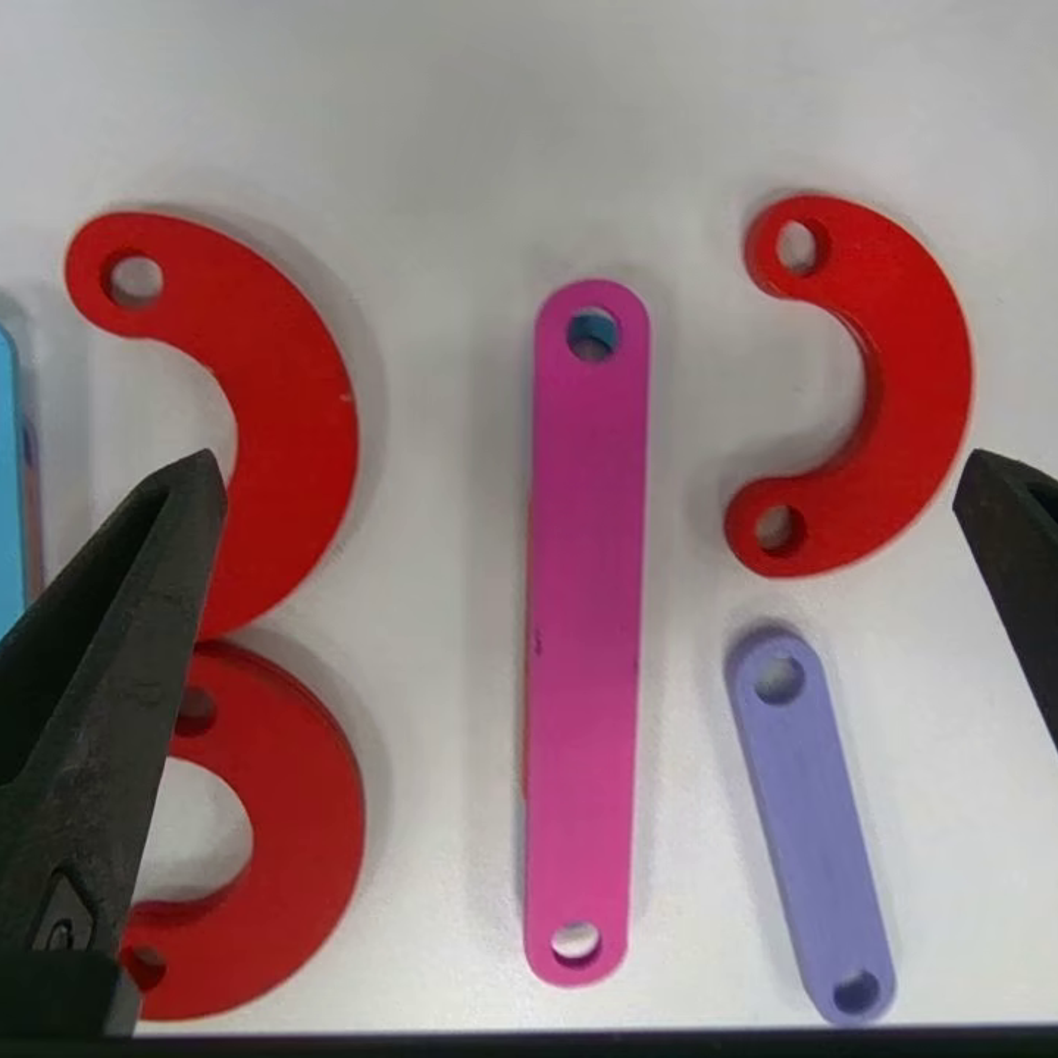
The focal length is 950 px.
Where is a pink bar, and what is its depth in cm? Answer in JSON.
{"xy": [588, 394], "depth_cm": 16.4}
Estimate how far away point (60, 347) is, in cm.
15.8
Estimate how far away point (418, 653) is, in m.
0.176
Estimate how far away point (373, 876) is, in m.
0.182
